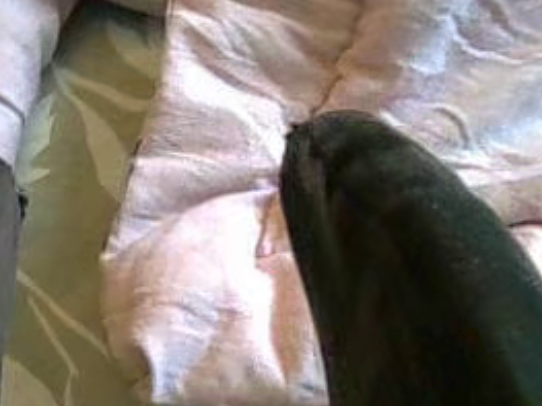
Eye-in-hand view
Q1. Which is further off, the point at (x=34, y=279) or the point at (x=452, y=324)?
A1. The point at (x=34, y=279)

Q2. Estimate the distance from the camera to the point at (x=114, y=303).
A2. 22.3 centimeters

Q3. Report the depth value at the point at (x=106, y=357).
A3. 23.7 centimeters

